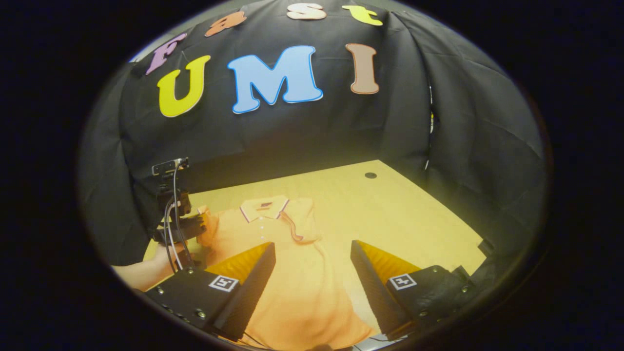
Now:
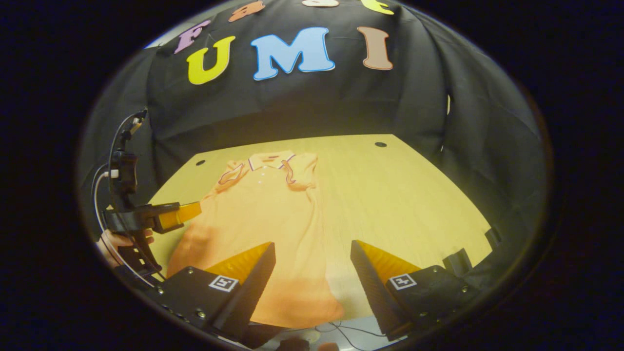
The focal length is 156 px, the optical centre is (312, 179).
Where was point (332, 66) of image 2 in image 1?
[320, 95]
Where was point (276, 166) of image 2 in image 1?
[273, 216]
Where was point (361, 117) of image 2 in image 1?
[348, 147]
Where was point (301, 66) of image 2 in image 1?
[286, 96]
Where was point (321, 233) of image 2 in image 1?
[345, 285]
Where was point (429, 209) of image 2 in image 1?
[430, 240]
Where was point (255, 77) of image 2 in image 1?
[235, 109]
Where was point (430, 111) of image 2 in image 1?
[415, 132]
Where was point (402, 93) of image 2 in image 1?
[387, 117]
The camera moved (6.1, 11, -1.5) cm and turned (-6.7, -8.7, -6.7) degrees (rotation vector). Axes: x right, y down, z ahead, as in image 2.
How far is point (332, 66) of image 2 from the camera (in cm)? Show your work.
Match in image 1: (320, 95)
Lens distortion: too large to triangulate
Estimated depth: about 47.5 cm
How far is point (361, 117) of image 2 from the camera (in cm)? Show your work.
Match in image 1: (348, 147)
Lens distortion: too large to triangulate
Estimated depth: about 64.9 cm
